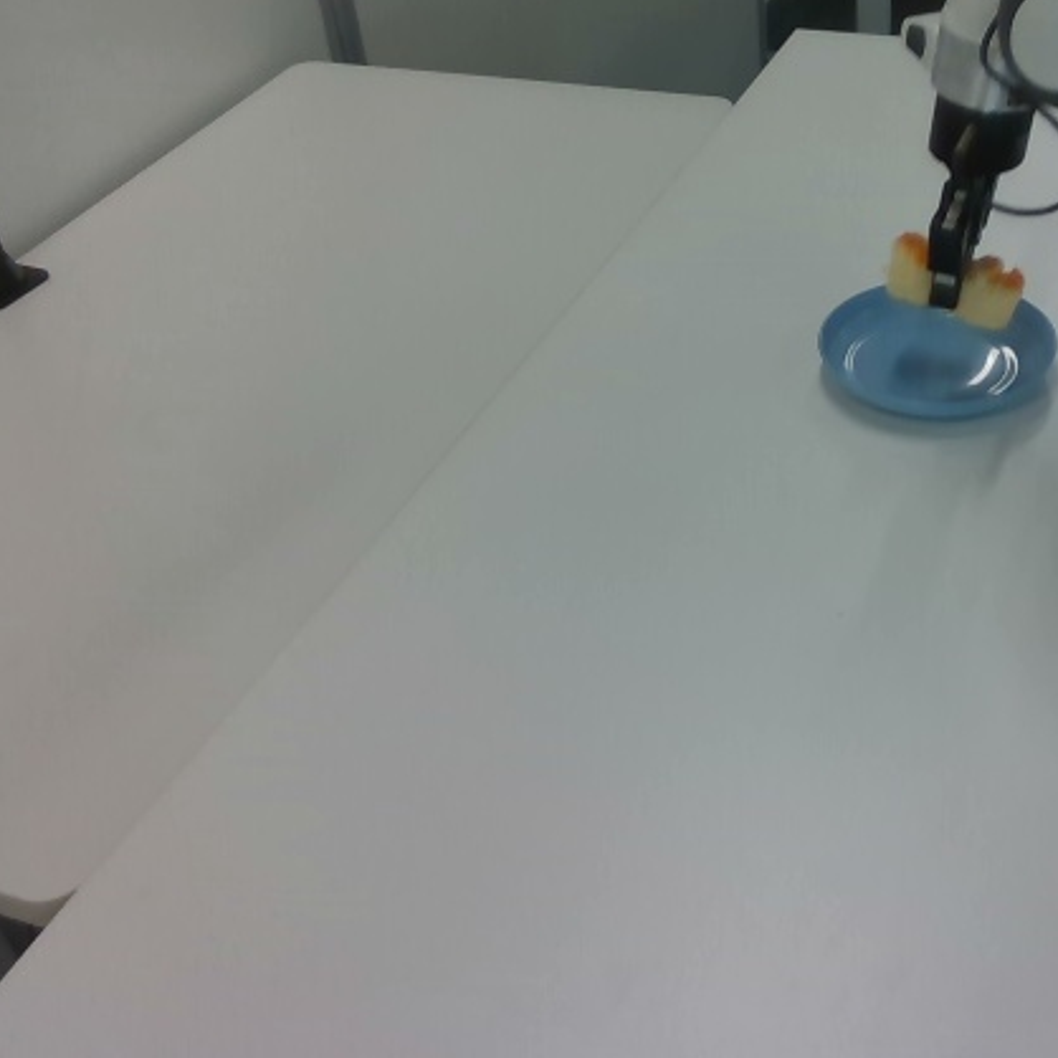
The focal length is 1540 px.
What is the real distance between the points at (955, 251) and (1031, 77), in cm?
20.6
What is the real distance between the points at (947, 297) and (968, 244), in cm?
5.0
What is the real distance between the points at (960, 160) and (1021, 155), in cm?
4.8
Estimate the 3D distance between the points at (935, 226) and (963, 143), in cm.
6.4
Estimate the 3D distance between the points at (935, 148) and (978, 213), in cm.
6.4
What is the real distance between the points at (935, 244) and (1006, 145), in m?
0.090
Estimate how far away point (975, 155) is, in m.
1.148
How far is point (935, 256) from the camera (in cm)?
119.3
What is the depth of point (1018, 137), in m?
1.146
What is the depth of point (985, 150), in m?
1.144
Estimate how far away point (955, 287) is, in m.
1.234
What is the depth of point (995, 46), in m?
1.093
